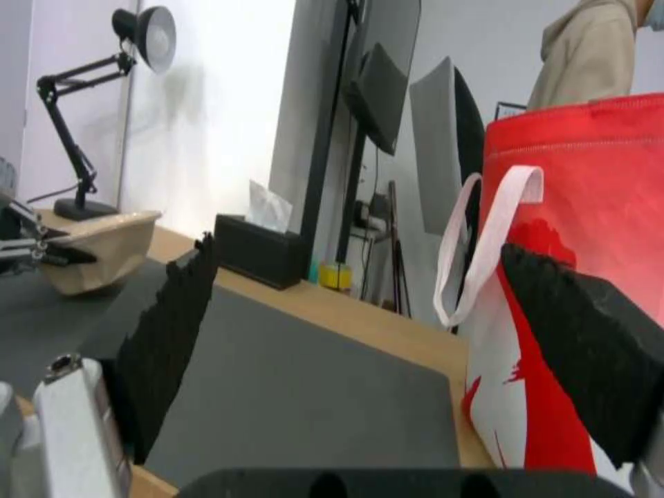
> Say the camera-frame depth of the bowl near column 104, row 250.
505 mm
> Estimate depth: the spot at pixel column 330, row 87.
1063 mm
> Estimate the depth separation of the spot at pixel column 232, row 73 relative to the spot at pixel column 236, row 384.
604 mm
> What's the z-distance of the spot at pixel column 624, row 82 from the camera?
938 mm
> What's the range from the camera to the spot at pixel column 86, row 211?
942 mm
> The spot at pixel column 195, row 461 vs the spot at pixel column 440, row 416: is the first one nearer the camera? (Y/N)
Y
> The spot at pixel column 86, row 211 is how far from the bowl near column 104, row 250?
561 mm
